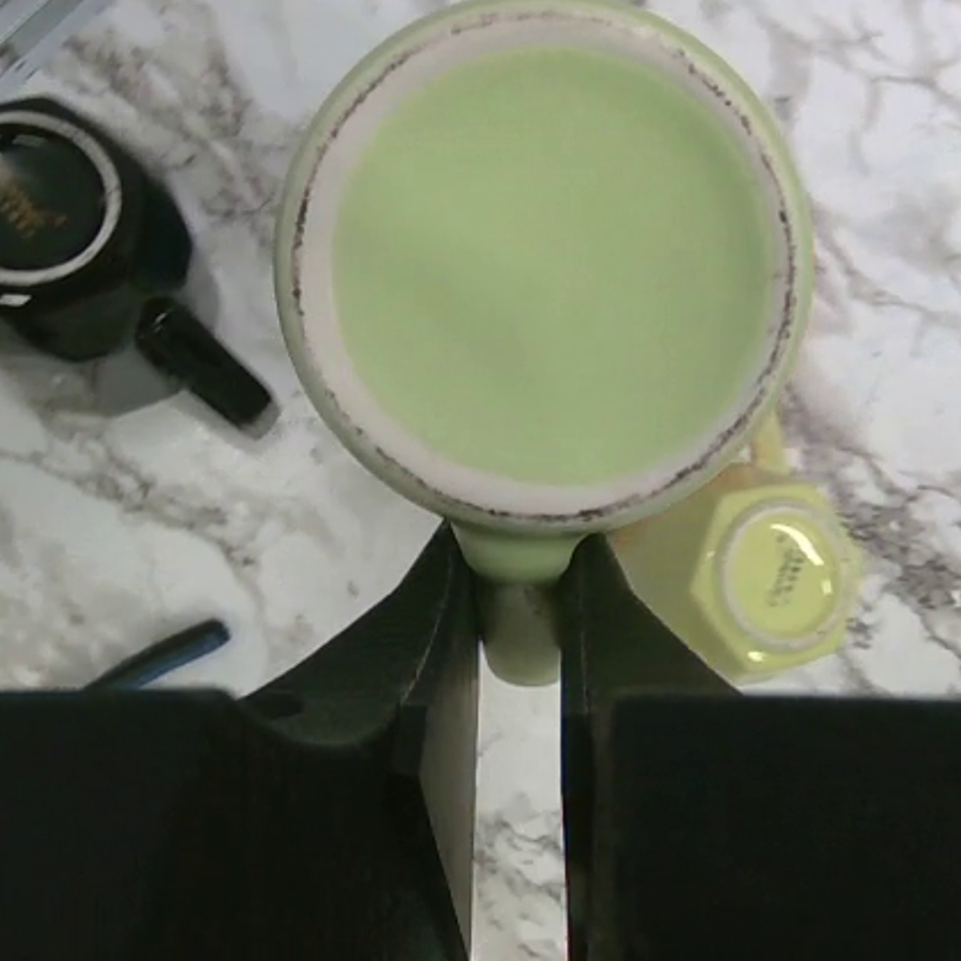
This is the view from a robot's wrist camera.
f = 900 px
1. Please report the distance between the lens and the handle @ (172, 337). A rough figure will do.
28 centimetres
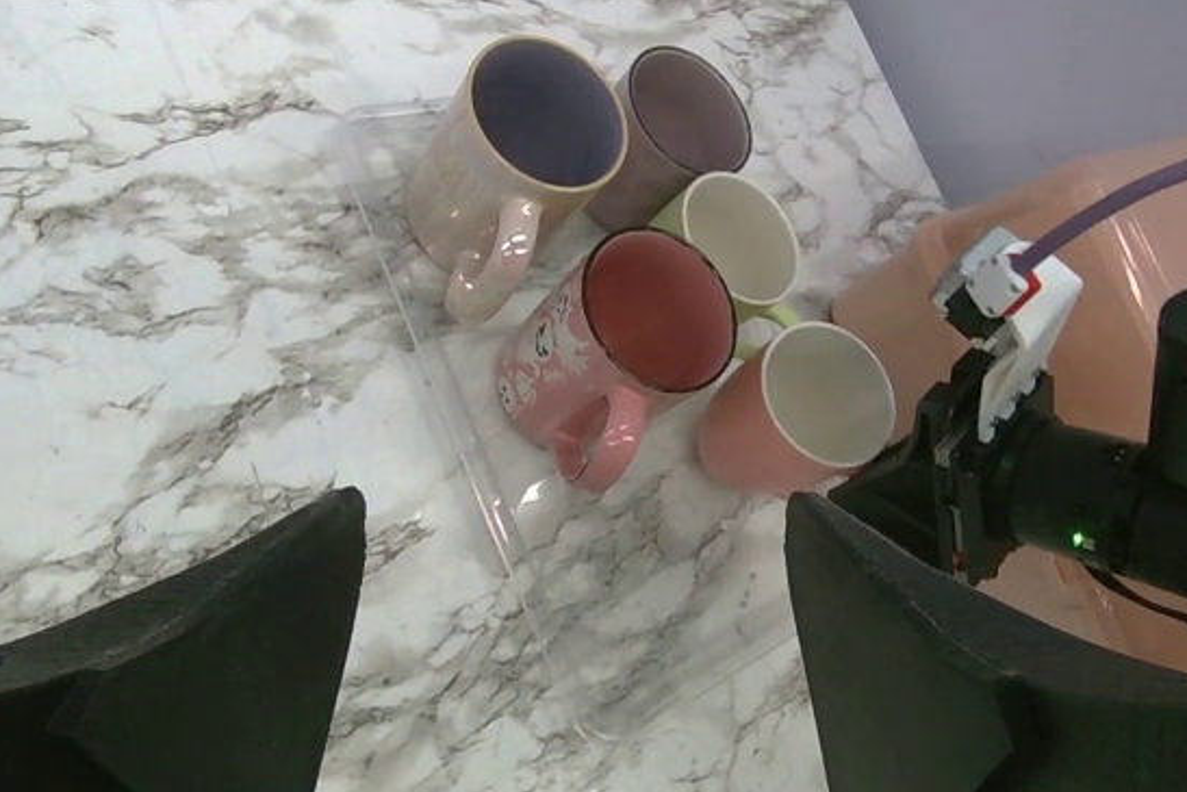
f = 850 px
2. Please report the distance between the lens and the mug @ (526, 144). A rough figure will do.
44 centimetres
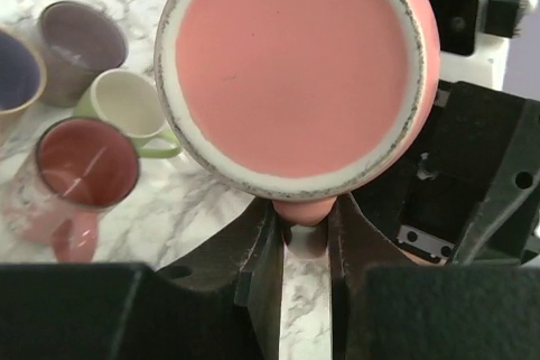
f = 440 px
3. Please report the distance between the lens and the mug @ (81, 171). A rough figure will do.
41 centimetres
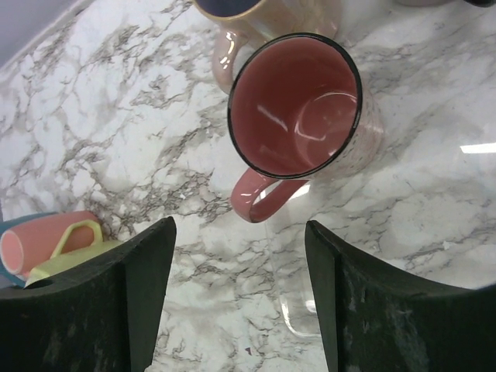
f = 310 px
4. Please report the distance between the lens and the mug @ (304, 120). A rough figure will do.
29 centimetres
